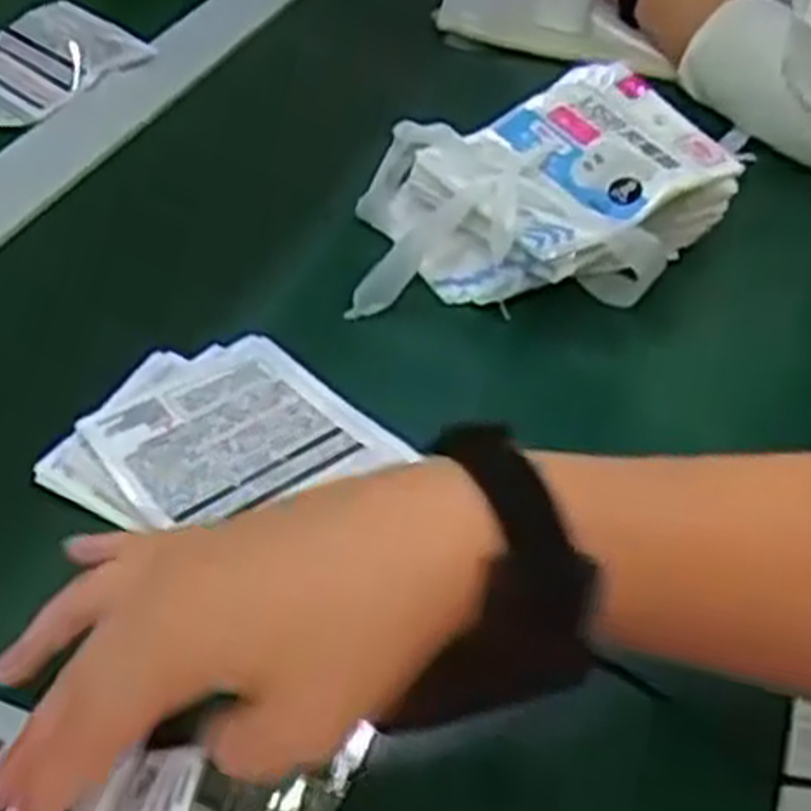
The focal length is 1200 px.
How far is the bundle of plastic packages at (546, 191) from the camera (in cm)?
63.6
